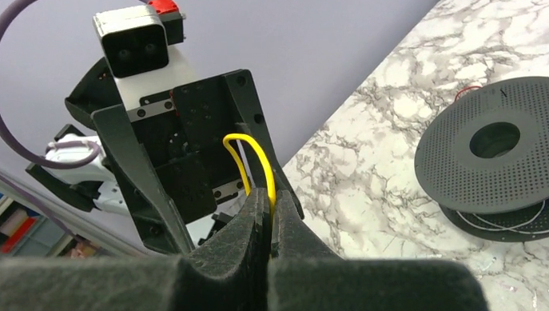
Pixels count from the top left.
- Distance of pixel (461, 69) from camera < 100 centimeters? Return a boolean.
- true
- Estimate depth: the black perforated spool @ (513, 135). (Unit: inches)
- That's 15.5 inches.
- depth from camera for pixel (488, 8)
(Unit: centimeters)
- Roughly 66.2 centimeters from the viewpoint.
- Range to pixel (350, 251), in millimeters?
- I'd say 537 millimeters.
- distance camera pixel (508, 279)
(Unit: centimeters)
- I'd say 35.8 centimeters.
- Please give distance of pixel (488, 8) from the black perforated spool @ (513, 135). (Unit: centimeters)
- Just about 40.5 centimeters.
